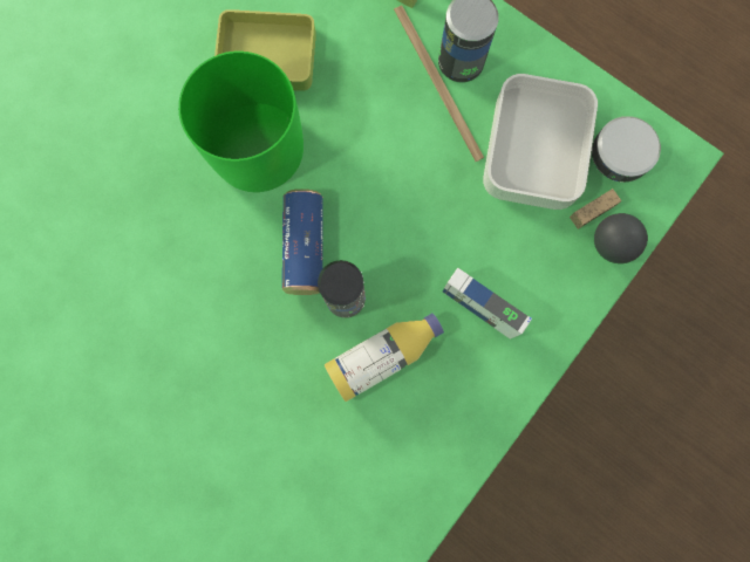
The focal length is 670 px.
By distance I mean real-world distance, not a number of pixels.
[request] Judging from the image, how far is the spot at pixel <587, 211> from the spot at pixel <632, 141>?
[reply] 11 cm
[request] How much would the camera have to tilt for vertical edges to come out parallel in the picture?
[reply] 80°
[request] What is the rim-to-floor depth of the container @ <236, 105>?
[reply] 13 cm
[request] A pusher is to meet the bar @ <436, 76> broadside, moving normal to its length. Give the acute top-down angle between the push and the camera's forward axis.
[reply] 64°
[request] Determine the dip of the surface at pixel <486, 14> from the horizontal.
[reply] 0°
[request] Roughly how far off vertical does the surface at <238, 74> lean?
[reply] 1°
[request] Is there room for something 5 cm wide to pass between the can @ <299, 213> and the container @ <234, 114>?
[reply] no
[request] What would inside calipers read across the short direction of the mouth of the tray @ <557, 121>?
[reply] 12 cm
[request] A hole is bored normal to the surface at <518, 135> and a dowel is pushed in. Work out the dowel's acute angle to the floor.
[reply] 90°
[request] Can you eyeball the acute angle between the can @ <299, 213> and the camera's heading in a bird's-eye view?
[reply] 0°
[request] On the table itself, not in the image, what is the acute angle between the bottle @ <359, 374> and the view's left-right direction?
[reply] 30°
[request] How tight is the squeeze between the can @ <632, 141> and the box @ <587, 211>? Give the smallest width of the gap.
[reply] 2 cm
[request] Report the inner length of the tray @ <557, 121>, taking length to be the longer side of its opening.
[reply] 16 cm
